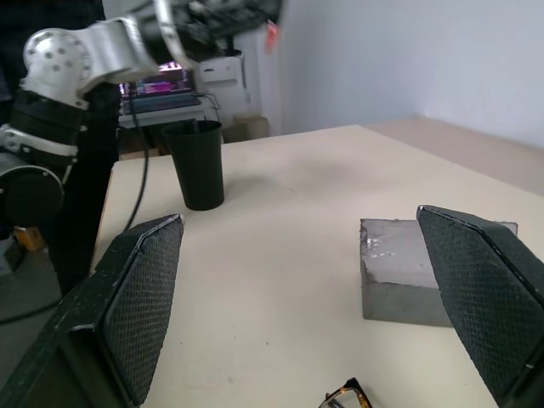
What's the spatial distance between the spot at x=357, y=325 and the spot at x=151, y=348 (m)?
Approximately 0.244m.
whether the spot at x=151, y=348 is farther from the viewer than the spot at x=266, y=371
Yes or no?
No.
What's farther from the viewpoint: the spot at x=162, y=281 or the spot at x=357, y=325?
The spot at x=357, y=325.
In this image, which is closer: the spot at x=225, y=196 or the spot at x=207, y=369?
The spot at x=207, y=369.
